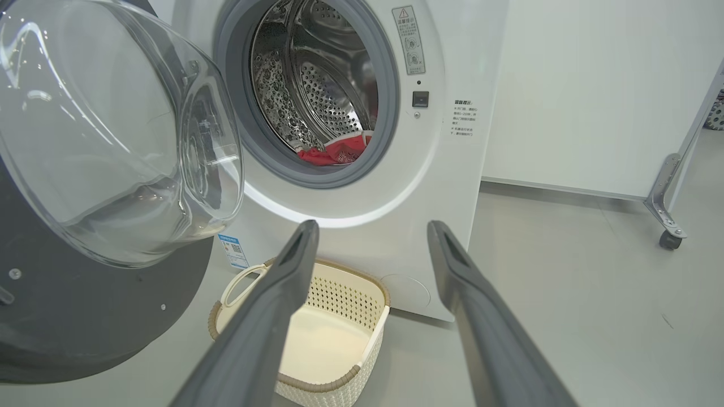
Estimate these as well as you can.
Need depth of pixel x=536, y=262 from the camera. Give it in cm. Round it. Estimated at 74cm.
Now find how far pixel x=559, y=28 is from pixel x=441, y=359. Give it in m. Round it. Roughly 0.89m in a straight line.
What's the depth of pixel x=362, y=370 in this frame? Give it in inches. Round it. Depth: 16in.
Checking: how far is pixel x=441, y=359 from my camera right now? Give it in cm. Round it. The depth is 53cm.
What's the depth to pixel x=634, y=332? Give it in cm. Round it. 55cm, roughly.
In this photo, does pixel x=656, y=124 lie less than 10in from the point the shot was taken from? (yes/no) No.
